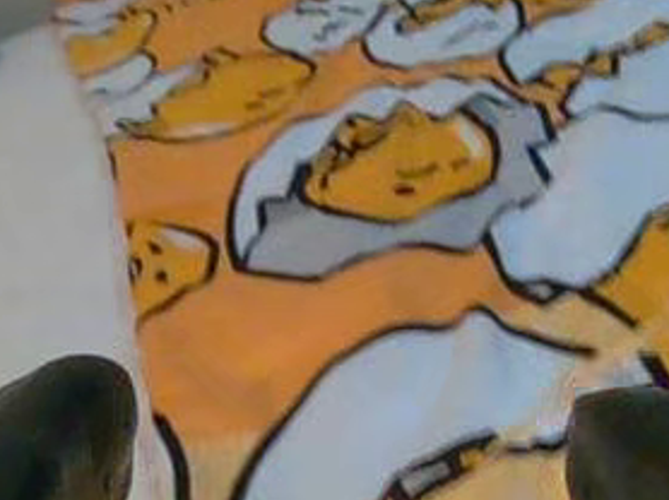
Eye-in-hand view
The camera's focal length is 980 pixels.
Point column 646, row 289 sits 37 centimeters from the camera.
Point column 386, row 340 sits 38 centimeters from the camera.
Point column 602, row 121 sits 49 centimeters from the camera.
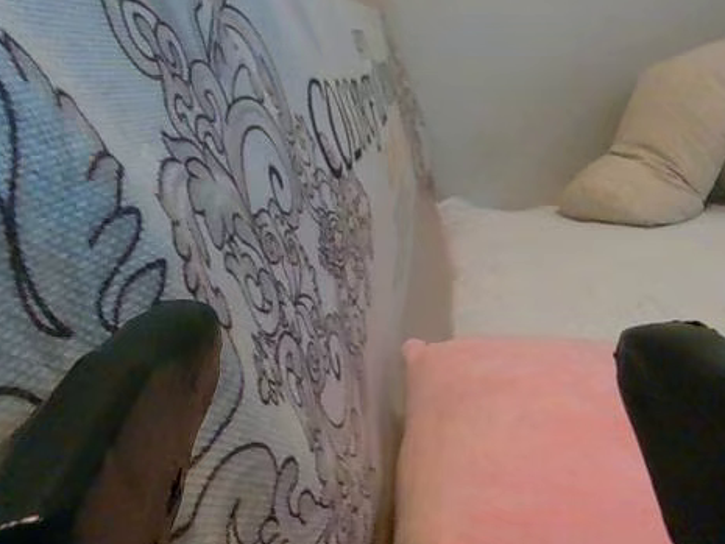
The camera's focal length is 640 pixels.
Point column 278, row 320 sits 21 centimeters from the camera.
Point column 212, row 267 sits 16 centimeters from the camera.
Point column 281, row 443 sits 17 centimeters from the camera.
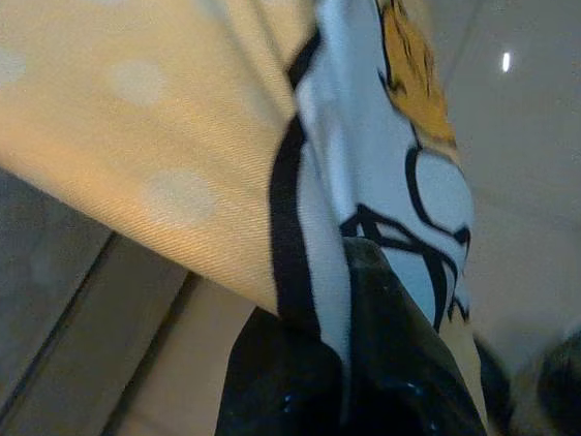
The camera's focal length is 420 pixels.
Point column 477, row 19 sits 86 centimeters from the camera.
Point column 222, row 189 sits 7 centimeters from the camera.
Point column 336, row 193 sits 9 centimeters from the camera.
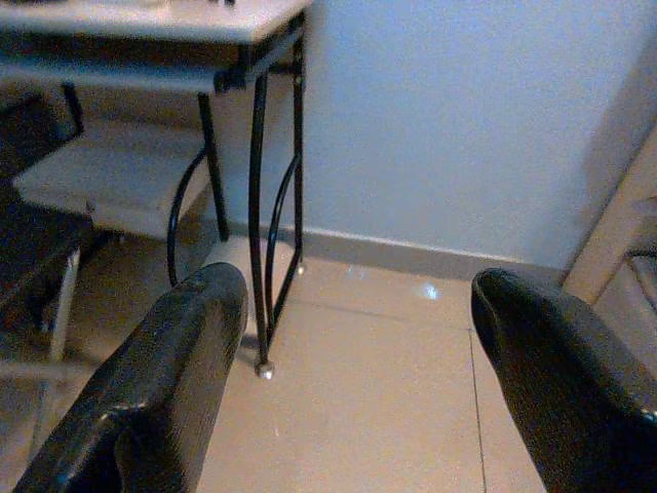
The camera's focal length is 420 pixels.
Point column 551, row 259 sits 108 centimeters from the camera.
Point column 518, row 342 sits 8 centimeters from the camera.
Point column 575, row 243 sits 104 centimeters from the camera.
